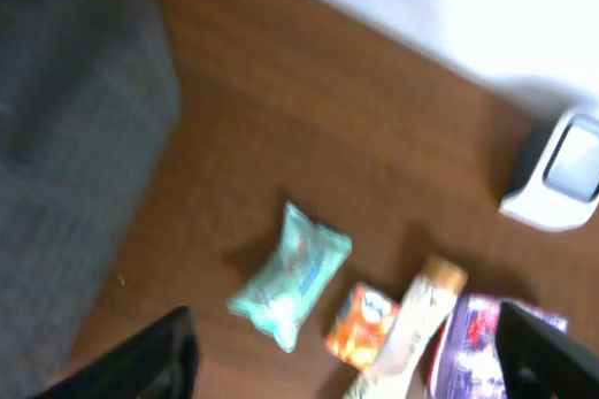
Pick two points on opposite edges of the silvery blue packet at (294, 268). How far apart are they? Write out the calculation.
Physical span ≈ 12.0 cm
Endpoints: (259, 328), (320, 225)
Apparent span = √((320 - 259)² + (328 - 225)²) = 120 px
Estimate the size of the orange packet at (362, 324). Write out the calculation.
Physical span ≈ 7.9 cm
Endpoints: (344, 361), (379, 292)
Apparent span = √((379 - 344)² + (361 - 292)²) = 77 px
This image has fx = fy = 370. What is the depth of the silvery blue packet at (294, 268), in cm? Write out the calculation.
Distance = focal length · physical span / apparent span = 370 · 12.0 / 120 = 37.0 cm
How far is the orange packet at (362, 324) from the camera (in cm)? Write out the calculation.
Distance = focal length · physical span / apparent span = 370 · 7.9 / 77 = 38.0 cm
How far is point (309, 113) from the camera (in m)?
0.435
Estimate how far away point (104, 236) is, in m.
0.318
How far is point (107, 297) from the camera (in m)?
0.372
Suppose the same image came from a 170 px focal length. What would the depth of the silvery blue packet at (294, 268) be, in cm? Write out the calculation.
Distance = focal length · physical span / apparent span = 170 · 12.0 / 120 = 17.0 cm
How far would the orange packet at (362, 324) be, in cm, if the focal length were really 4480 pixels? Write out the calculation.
Distance = focal length · physical span / apparent span = 4480 · 7.9 / 77 = 459.6 cm
